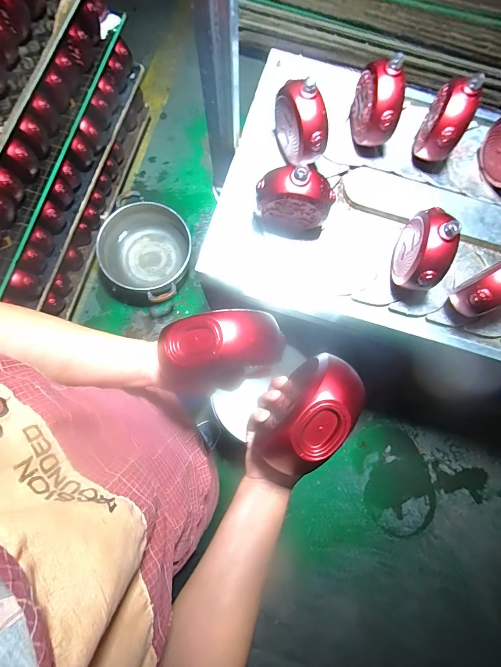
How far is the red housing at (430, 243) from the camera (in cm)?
58.6
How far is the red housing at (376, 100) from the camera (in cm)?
62.6
